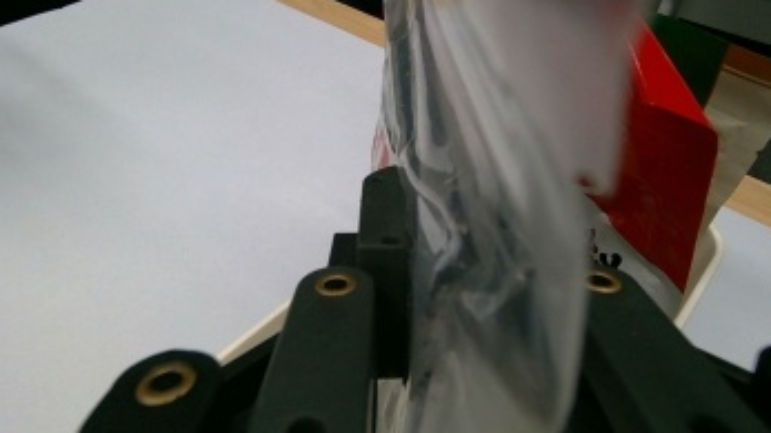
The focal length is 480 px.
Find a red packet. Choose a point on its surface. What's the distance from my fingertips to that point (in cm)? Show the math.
Where the fingertips would meet: at (433, 201), depth: about 11.2 cm
Red packet: at (656, 203), depth: about 13.9 cm
Forward = object depth - fingertip depth = 13.9 - 11.2 = 2.7 cm
Right of the fingertips: about 6.7 cm
Down from the fingertips: about 0.2 cm
Straight-line distance = sqrt(forward^2 + right^2 + down^2) = sqrt(2.7^2 + 6.7^2 + 0.2^2) = 7.2 cm
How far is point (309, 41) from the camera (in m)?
0.526
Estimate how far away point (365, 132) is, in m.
0.415
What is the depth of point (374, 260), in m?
0.087
